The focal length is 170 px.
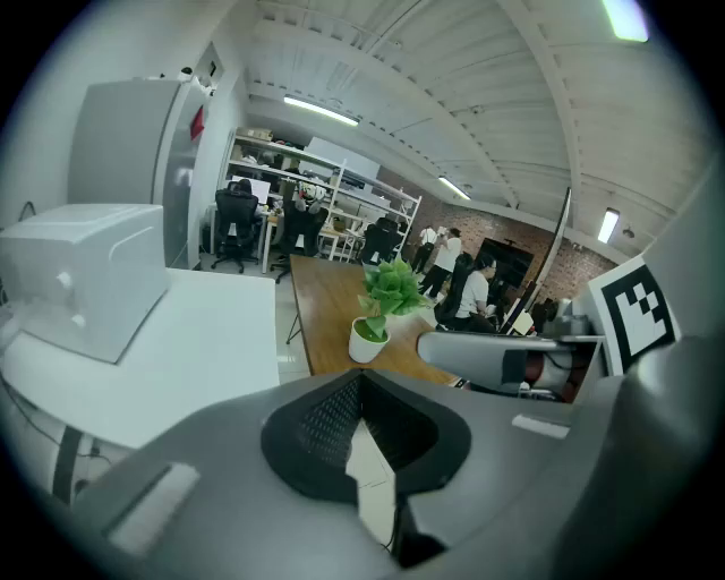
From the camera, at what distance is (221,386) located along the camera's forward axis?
239 millimetres

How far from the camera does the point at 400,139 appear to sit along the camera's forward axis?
2903 millimetres

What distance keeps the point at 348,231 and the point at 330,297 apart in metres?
2.805

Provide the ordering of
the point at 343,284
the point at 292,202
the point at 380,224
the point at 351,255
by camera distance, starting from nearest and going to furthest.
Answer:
1. the point at 343,284
2. the point at 292,202
3. the point at 380,224
4. the point at 351,255

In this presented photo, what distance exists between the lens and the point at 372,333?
0.454 meters

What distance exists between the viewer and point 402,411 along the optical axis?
69 millimetres

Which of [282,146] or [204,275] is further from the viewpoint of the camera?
[282,146]

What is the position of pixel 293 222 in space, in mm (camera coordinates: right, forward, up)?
(-780, 1785, 745)

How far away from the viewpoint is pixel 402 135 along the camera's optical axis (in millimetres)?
2696

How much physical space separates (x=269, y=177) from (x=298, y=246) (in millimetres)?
1807

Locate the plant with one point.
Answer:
[381,313]

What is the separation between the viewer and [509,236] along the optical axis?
3312mm

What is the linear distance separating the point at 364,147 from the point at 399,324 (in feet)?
13.431

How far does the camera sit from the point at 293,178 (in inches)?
99.01

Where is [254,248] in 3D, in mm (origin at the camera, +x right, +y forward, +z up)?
(-1670, 2337, 612)

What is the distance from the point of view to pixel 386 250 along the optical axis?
252.4 cm

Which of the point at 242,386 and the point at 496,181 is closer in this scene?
the point at 242,386

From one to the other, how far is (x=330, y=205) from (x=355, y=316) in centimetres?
292.8
